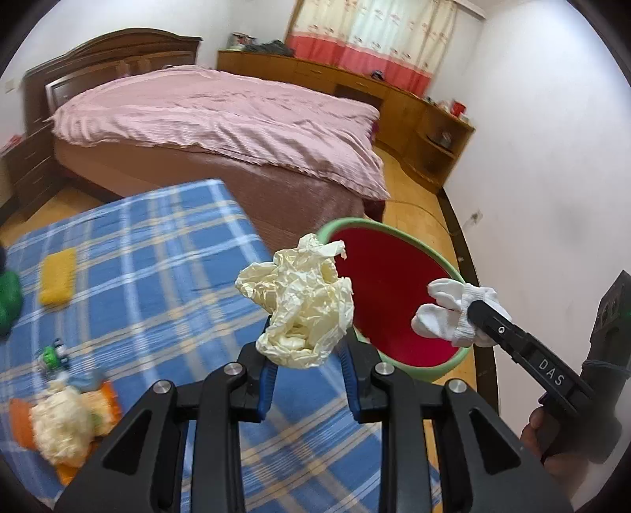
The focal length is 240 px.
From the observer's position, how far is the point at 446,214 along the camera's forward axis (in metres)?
1.811

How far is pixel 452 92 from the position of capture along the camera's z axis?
209.1cm

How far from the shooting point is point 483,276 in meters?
1.126

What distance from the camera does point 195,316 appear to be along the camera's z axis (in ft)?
0.701

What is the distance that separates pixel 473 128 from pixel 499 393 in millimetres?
2057

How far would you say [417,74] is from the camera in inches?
83.63

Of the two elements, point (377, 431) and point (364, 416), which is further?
point (377, 431)

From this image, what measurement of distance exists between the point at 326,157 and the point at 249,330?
1.889 ft

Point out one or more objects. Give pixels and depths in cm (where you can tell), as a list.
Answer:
- pink bed (221,118): 72.2 cm
- yellow sponge (59,276)
- crumpled cream paper wad (300,300): 9.4 cm
- small green toy (51,355)
- blue plaid table (158,276): 22.9 cm

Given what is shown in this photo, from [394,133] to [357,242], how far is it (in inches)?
103.55

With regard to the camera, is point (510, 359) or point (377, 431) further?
point (510, 359)

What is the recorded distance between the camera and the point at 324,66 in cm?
215.9

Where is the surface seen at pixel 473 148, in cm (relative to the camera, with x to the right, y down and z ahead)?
(135.8, -95.0, 156.1)

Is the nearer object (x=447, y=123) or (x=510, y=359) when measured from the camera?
(x=510, y=359)

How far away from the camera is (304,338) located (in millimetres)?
93

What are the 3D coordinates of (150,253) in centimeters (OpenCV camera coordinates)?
(-19.5, -0.9, 24.6)

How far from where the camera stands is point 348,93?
234.1cm

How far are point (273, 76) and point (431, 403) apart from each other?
128.98 inches
